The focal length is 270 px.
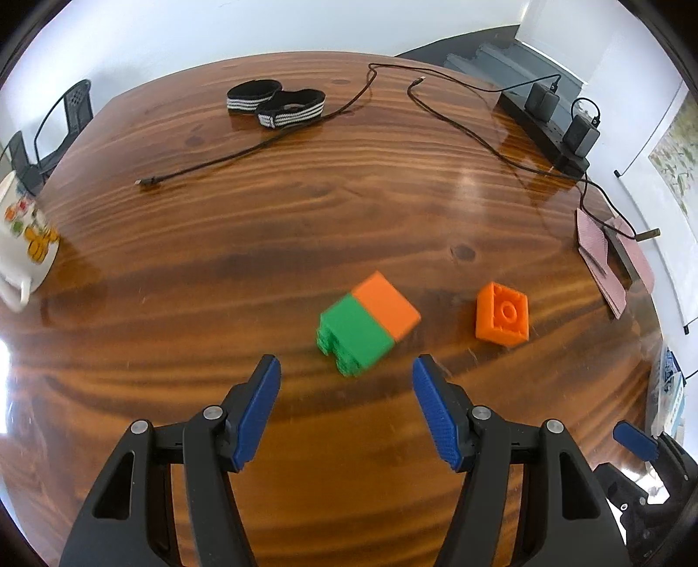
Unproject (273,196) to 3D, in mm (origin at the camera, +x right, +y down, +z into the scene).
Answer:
(-53, -72, 188)

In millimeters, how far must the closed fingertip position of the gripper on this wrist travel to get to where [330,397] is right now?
23

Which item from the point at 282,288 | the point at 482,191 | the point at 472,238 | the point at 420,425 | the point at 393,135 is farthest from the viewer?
the point at 393,135

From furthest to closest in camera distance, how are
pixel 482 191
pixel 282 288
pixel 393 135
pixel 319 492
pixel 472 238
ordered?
pixel 393 135, pixel 482 191, pixel 472 238, pixel 282 288, pixel 319 492

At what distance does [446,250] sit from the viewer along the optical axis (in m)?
0.184

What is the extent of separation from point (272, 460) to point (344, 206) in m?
0.172

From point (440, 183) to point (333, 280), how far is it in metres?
0.140

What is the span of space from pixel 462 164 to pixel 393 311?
0.676 ft

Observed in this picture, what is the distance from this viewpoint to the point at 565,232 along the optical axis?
0.221 meters

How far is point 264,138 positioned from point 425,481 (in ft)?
0.987

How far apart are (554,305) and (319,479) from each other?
220mm

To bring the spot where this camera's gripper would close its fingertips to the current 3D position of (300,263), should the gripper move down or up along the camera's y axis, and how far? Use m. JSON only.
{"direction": "up", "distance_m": 0.052}

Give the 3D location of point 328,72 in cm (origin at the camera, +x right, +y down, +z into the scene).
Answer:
(-2.4, -34.3, 31.5)

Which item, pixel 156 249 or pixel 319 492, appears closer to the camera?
pixel 319 492

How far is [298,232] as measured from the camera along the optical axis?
0.577 ft

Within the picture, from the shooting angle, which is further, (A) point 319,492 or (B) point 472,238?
(B) point 472,238

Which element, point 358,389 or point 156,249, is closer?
point 358,389

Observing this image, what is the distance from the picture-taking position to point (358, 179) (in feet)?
0.672

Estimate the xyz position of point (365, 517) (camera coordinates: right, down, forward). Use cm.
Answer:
(1.1, 12.2, 10.6)

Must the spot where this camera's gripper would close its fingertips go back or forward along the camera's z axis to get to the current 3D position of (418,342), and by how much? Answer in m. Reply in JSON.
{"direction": "forward", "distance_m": 0.022}

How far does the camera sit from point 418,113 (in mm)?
277

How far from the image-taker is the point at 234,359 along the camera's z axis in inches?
5.38

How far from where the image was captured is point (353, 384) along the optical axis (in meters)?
0.138

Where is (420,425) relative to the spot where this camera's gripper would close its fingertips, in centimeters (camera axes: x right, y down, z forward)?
(4.2, 4.0, 0.1)

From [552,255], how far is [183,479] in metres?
0.340

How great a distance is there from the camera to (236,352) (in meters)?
0.138

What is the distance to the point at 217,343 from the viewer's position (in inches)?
5.46
